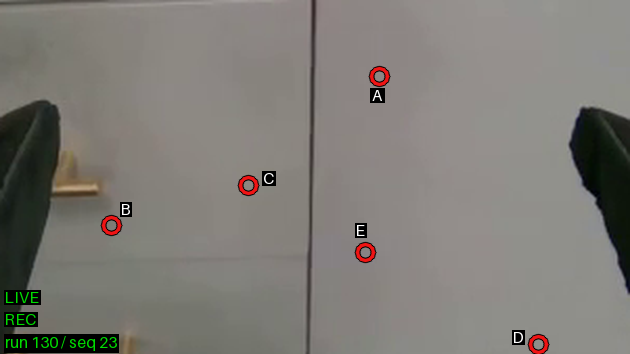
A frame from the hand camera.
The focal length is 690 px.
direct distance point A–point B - 22.8 cm
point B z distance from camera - 50.1 cm
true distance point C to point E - 12.6 cm
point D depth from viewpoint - 71.3 cm
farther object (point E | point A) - point E
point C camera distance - 48.4 cm
